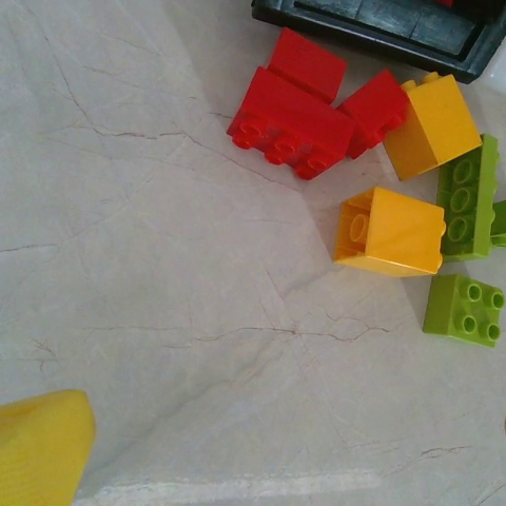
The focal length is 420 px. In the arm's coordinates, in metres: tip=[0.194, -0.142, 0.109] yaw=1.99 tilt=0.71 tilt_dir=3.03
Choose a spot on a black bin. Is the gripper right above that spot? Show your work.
Black bin: at (386, 21)
Where the gripper would land: (211, 365)
Gap right in the picture ≈ 0.068 m
Gap up in the picture ≈ 0.153 m
Picture right, in the arm's axes = (cos(yaw), sin(yaw)) = (cos(1.99), sin(1.99)) = (-0.407, 0.913)
Picture up, in the arm's axes = (-sin(yaw), cos(yaw)) = (-0.913, -0.407)
Move = gap right * picture right + gap up * picture up = 0.068 * (-0.407, 0.913) + 0.153 * (-0.913, -0.407) = (-0.167, 0.000) m
Target = tip + move = (0.194, -0.142) + (-0.167, 0.000) = (0.027, -0.142) m
Distance to move = sqrt((-0.167)^2 + 0.000^2) = 0.167 m
Lined up (within 0.02 m)? 0.167 >= 0.02, so no
